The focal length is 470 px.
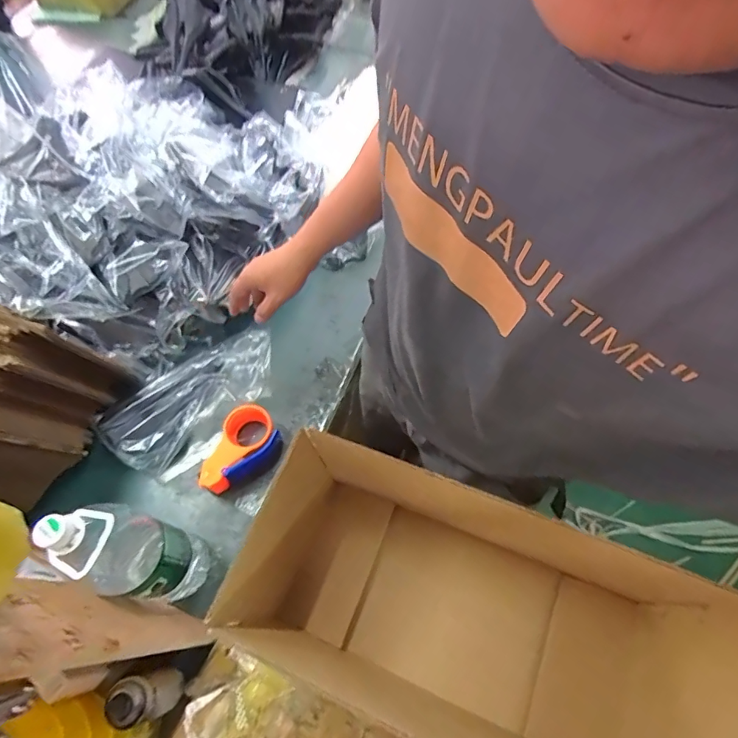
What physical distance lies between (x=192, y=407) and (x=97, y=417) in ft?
0.528

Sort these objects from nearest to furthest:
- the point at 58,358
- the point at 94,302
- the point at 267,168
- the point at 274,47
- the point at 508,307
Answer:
the point at 508,307 < the point at 58,358 < the point at 94,302 < the point at 267,168 < the point at 274,47

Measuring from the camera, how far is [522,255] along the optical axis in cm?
25.2

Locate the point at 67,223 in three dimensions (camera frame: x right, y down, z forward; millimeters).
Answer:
(-528, -256, 829)

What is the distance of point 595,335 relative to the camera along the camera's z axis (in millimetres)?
243

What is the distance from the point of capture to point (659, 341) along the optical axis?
0.222 m

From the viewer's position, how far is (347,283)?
1.008 metres

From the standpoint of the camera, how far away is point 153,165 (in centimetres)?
91.8

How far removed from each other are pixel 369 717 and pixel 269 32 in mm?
1552

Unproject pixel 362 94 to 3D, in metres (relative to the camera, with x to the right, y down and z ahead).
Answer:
(-0.017, -0.748, 1.287)

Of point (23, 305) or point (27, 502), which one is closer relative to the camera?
point (23, 305)

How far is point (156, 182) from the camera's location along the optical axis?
90.4 centimetres

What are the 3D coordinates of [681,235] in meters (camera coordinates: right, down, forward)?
(0.122, -0.052, 0.185)

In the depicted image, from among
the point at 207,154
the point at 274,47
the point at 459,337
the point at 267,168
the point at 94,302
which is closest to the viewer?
the point at 459,337

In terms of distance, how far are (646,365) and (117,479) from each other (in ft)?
2.817

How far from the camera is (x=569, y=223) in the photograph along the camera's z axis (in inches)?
8.53

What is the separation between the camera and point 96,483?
818 mm

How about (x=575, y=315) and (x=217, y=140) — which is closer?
(x=575, y=315)

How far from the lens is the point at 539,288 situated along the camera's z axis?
25.2cm

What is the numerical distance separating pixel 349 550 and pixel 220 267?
1.858 feet

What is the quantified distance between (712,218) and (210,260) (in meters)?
0.842

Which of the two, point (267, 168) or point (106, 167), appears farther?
point (267, 168)

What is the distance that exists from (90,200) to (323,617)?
833 millimetres
